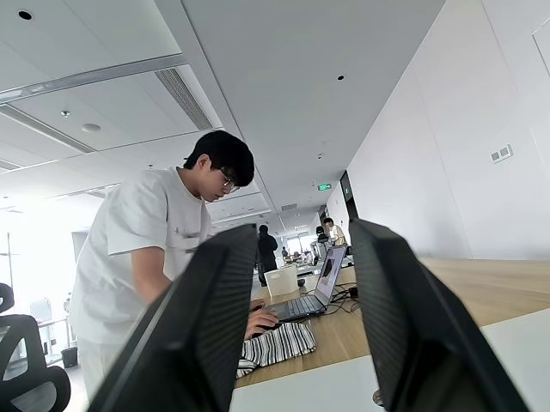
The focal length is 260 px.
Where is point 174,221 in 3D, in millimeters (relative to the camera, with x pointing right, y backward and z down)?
(-341, -803, 6)

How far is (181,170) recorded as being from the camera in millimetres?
884

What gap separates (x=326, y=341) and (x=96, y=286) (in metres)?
0.65

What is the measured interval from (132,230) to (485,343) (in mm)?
814

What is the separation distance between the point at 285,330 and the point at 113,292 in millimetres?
496

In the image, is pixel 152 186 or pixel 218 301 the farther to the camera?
pixel 152 186

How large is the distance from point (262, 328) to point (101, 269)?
18.98 inches

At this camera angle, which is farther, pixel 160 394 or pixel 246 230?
pixel 246 230

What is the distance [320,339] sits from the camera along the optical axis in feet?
2.12

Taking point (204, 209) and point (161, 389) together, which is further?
point (204, 209)

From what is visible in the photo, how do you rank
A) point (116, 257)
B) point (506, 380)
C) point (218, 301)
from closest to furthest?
point (506, 380) < point (218, 301) < point (116, 257)

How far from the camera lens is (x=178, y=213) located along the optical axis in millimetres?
814

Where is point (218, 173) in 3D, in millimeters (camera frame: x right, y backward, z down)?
(-221, -860, -154)

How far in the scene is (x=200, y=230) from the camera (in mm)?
897

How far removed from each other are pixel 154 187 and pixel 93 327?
1.396 ft

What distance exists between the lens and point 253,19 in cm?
125.2

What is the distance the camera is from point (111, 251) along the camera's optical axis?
70.3 cm

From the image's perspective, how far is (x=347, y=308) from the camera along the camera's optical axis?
0.90 meters

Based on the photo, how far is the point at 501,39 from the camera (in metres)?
1.20

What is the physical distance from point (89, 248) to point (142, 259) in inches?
7.42

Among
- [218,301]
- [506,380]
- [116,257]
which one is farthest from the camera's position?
[116,257]

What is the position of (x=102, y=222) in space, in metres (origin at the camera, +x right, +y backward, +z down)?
(-0.530, -0.757, 0.008)

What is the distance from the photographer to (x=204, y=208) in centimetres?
91.2
